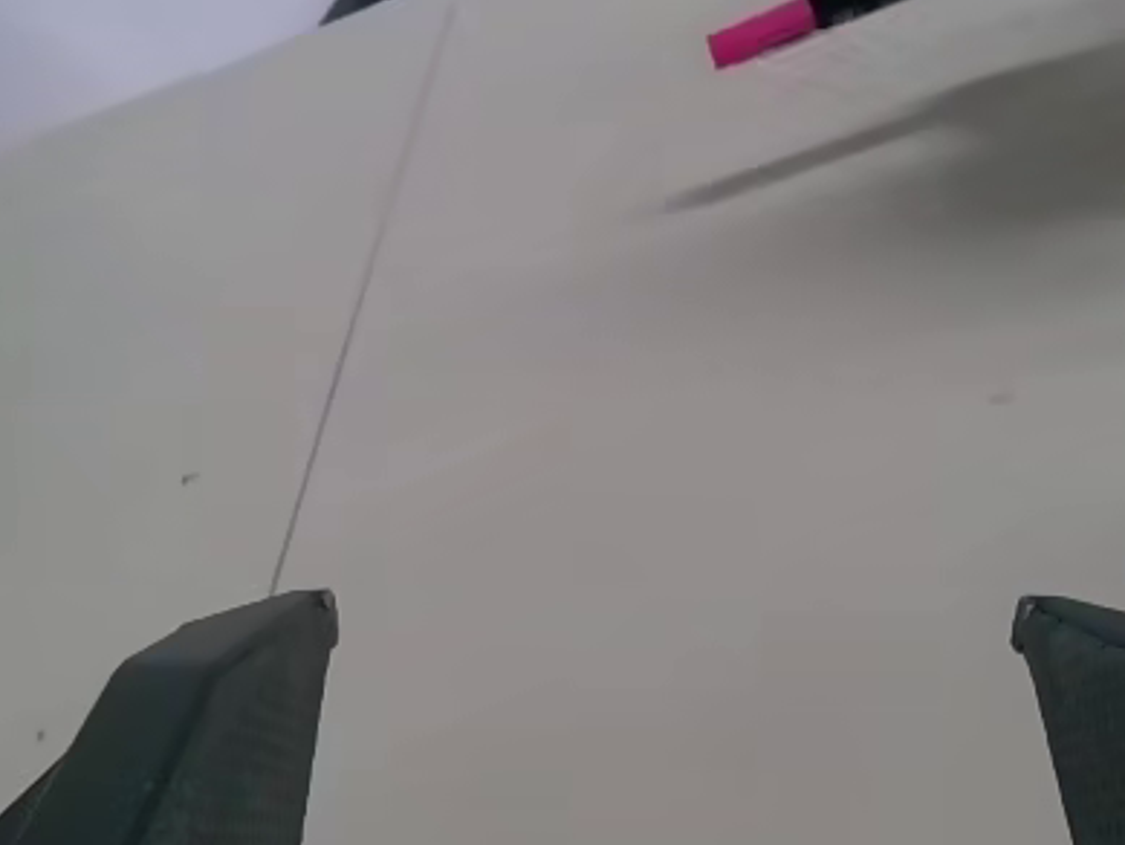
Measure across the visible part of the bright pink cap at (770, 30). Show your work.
Physical size ≈ 3.3 cm
Opposite edges: (711, 56), (812, 12)
Apparent size = √((812 - 711)² + (56 - 12)²) = 110 px
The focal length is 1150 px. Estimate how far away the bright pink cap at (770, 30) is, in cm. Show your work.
Depth = focal length · physical size / apparent size = 1150 · 3.3 / 110 = 34.5 cm
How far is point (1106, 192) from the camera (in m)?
0.298
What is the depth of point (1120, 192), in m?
0.296
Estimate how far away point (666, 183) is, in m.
0.387
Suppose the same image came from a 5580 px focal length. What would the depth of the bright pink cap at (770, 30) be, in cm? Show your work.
Depth = focal length · physical size / apparent size = 5580 · 3.3 / 110 = 167.4 cm
